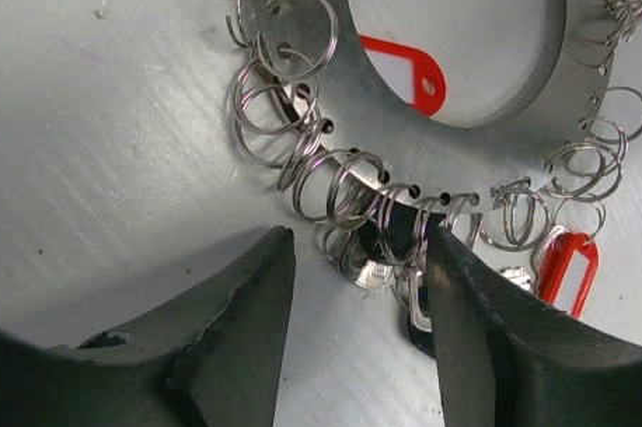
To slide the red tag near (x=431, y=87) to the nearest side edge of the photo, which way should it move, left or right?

right

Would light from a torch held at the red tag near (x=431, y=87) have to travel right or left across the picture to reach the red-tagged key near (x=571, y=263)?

right

